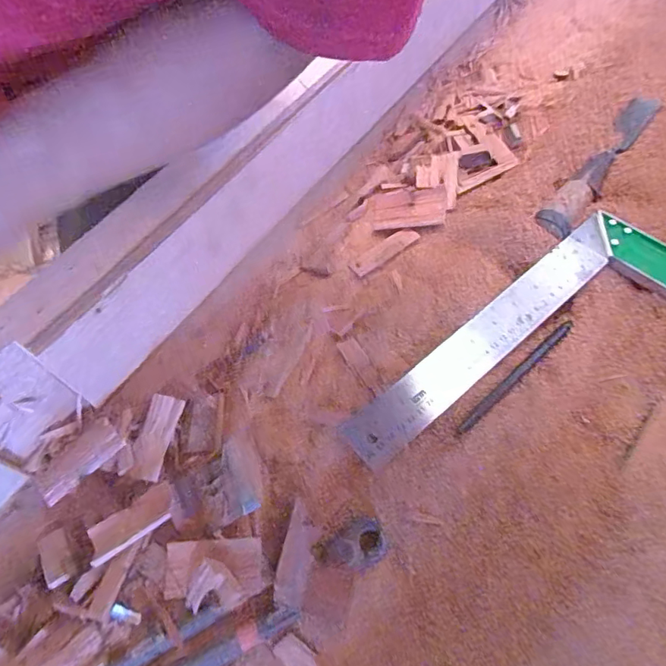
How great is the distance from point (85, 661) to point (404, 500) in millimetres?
220

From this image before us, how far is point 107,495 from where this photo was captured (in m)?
0.380

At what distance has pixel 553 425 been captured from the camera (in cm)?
36.4

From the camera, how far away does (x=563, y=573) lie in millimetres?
306

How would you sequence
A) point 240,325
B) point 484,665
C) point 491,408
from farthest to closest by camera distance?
point 240,325 > point 491,408 > point 484,665

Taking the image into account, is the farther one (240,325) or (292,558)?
(240,325)

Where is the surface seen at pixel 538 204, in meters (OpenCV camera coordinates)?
(0.185, -0.116, 0.455)

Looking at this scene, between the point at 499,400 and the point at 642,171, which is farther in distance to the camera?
the point at 642,171

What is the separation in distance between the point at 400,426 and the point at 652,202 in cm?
34.8

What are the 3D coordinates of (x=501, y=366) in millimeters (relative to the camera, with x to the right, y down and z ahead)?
(128, 26, 383)

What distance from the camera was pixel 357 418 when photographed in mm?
375

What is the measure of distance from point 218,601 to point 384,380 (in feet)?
0.615

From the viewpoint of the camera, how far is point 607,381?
1.246 ft

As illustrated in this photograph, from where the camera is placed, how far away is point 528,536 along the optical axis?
322mm

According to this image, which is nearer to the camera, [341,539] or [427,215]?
[341,539]

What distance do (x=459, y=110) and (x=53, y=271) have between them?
0.472m

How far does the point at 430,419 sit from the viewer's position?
0.364 m

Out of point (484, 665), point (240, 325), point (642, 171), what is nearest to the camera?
point (484, 665)

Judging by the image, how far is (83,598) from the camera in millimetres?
323

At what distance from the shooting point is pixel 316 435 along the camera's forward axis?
374 millimetres

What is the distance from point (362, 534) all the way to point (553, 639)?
0.400 feet

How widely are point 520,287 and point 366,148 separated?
0.262m

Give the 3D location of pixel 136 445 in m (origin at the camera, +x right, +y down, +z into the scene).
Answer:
(-0.145, 0.083, 0.371)
